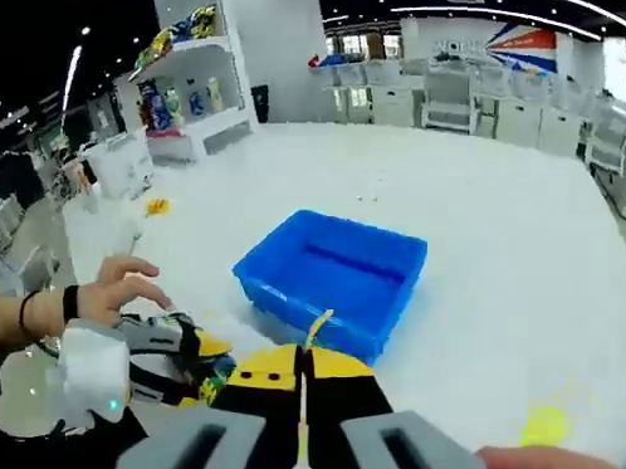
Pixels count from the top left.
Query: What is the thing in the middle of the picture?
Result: An open, empty blue plastic bin
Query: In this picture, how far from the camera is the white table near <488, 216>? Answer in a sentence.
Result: In camera coordinates, the white table near <488, 216> has a depth of 18 inches.
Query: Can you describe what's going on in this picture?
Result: A camera on a gripper looks out over a big white surface with an open blue container in the middle. A person's hand reaches in from the left near another piece of equipment, and shelves and furniture line the bright room behind.
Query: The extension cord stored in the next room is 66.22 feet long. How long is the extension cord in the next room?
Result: The extension cord is 66.22 feet long.
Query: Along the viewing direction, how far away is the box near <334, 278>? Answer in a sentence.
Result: Seen from the camera, the box near <334, 278> lies at a depth of 16 inches.
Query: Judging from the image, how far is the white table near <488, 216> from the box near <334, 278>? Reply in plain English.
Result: Straight-line distance, the white table near <488, 216> to the box near <334, 278>: 14 inches.
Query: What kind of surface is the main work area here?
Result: It is a large, plain white tabletop.
